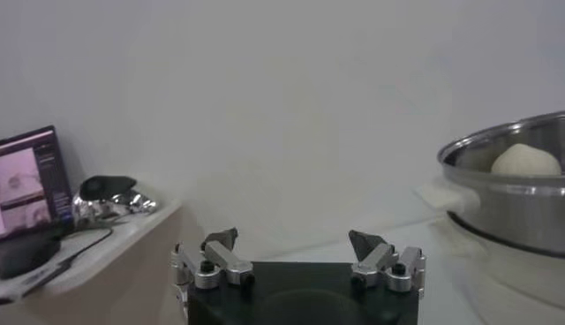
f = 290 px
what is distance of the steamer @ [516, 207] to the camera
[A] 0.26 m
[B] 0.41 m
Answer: A
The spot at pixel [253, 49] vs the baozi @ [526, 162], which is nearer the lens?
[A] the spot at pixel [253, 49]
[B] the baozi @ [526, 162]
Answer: B
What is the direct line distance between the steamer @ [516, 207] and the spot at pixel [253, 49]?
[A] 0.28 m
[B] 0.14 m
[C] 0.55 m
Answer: C
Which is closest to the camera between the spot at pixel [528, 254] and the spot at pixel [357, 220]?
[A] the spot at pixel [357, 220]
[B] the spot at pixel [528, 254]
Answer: B
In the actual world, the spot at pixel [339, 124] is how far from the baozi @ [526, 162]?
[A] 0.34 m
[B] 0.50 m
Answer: A
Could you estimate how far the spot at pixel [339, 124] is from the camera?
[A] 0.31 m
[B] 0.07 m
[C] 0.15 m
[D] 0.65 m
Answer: D
